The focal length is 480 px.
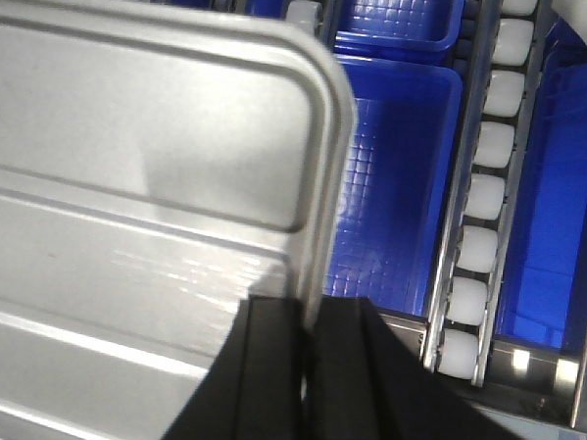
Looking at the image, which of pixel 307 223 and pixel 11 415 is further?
pixel 11 415

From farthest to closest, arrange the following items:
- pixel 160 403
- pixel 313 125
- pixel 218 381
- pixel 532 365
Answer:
pixel 532 365 > pixel 160 403 > pixel 313 125 > pixel 218 381

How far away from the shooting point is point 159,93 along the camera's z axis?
0.435 ft

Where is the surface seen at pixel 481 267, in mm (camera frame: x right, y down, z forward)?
(127, 32, 329)

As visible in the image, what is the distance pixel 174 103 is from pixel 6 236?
70mm

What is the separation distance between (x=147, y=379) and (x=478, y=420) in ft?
0.36

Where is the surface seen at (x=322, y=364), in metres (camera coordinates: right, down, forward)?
(0.005, 0.026, 0.090)

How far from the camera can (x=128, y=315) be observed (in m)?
0.15

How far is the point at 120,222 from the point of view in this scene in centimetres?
14.3

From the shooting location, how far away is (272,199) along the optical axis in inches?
5.11

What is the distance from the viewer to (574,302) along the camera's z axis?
311mm

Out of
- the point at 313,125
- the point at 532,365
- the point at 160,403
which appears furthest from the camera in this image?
the point at 532,365

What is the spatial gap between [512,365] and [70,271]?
0.29 meters

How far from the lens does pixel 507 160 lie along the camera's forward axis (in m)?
0.33

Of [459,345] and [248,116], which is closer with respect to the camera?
[248,116]

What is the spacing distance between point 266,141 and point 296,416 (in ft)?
0.24

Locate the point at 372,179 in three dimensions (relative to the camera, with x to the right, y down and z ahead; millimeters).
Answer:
(85, -43, 518)

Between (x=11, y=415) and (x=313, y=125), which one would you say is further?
(x=11, y=415)

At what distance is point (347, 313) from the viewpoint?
10.5cm

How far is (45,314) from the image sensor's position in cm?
15.5

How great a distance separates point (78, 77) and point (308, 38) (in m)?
0.07

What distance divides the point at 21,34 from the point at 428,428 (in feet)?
0.47

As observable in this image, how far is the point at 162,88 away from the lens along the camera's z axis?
0.13 m
